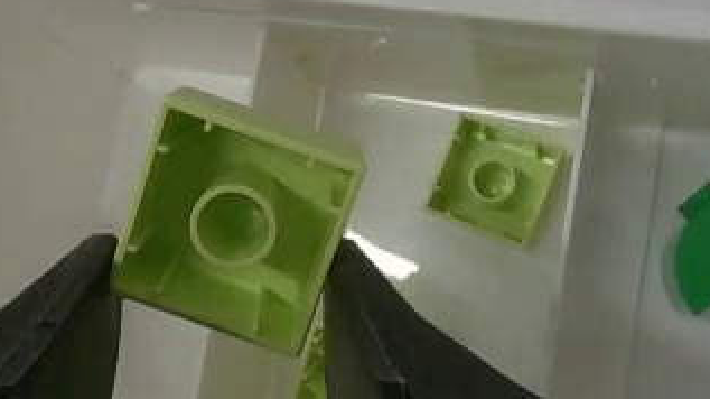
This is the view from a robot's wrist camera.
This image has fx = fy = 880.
How far is the lime-green brick seen at column 247, row 193 located from the green brick seen at column 496, row 178, in inches? Round it. About 6 inches
quick check: the lime-green brick seen at column 247, row 193 or the green brick seen at column 496, row 178 closer to cam? The lime-green brick
Does the green brick seen at column 496, row 178 fit in 0.64 inches of space side to side? No
